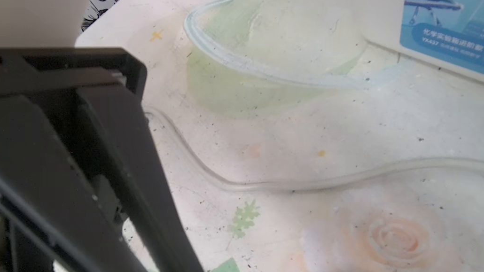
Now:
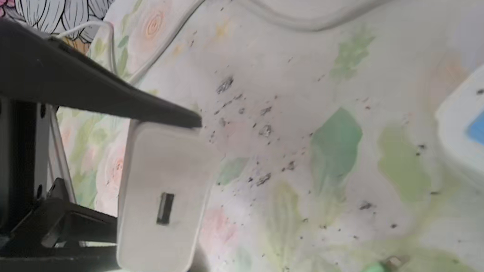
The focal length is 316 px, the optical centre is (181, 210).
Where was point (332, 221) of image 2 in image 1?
out of view
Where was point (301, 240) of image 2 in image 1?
out of view
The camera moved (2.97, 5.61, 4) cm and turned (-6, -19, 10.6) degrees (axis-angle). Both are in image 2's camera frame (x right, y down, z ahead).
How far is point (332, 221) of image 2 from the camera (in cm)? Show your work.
Match in image 1: out of view, so can't triangulate
Estimated depth ≈ 19.0 cm
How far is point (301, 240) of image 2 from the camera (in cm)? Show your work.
Match in image 1: out of view, so can't triangulate
Estimated depth ≈ 20.1 cm
